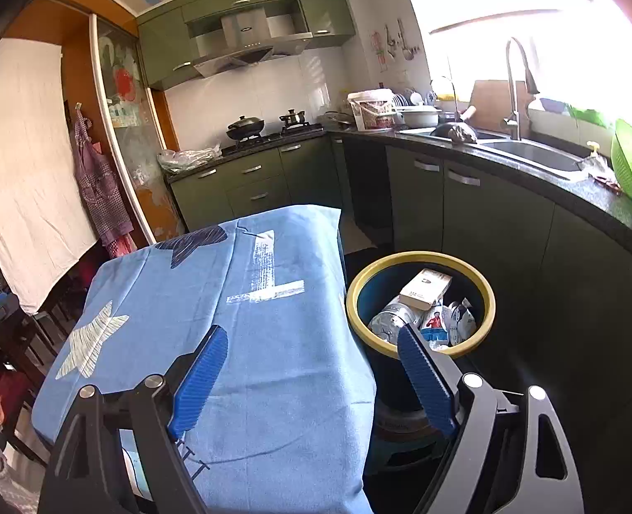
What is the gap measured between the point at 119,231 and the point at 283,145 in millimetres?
1258

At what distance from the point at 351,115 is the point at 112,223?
2.04 meters

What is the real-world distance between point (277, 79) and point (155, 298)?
88.36 inches

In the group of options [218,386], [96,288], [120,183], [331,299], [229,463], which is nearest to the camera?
[229,463]

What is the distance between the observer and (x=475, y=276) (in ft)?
1.16

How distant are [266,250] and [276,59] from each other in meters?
2.24

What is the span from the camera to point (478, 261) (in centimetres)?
64.3

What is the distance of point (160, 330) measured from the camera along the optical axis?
325 millimetres

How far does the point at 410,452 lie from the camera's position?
1.514ft

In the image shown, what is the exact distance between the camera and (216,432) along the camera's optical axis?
18.4 cm

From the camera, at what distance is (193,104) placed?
1.81 m

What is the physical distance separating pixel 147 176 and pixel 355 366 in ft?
5.70

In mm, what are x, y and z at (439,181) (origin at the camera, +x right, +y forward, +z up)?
(394, 719, 241)

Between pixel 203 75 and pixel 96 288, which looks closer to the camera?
pixel 96 288

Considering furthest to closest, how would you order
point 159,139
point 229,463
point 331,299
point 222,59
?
1. point 159,139
2. point 222,59
3. point 331,299
4. point 229,463

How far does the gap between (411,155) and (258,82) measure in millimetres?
1803

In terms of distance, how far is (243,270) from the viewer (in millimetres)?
421

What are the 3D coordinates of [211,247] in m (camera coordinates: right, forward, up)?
(-0.222, 0.512, 0.022)

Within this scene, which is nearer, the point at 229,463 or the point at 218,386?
the point at 229,463

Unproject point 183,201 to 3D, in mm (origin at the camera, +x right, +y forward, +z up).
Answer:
(-1018, 1741, 434)

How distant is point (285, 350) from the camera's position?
0.26 metres

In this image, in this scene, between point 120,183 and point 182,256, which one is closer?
point 182,256

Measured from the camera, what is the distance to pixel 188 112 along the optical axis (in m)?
1.83
